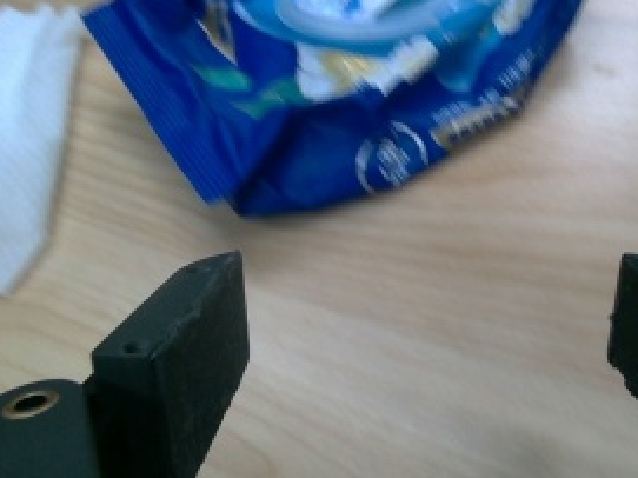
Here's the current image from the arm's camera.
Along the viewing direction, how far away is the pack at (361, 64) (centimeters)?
Around 19.0 cm.

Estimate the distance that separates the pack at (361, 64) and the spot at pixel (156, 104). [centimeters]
Around 7.4 cm.

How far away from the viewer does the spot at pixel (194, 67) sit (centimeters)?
Around 20.0 cm.

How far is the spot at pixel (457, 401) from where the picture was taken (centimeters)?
Around 13.3 cm.

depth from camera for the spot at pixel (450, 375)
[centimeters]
Around 13.7 cm.

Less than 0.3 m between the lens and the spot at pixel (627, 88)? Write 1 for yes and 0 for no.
1

